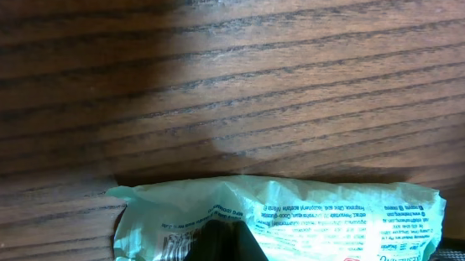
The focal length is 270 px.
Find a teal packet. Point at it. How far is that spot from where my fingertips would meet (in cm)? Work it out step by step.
Where the fingertips would meet: pixel (223, 234), depth ≈ 9.5 cm
Teal packet: pixel (348, 236), depth ≈ 9.6 cm
Ahead = object depth - fingertip depth = 9.6 - 9.5 = 0.1 cm
Right of the fingertips ≈ 4.5 cm
Down from the fingertips ≈ 0.1 cm
Total distance = sqrt(ahead^2 + right^2 + down^2) = sqrt(0.1^2 + 4.5^2 + 0.1^2) = 4.5 cm
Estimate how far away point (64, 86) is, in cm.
6.8
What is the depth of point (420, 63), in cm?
9.6
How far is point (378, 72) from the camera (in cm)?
9.3
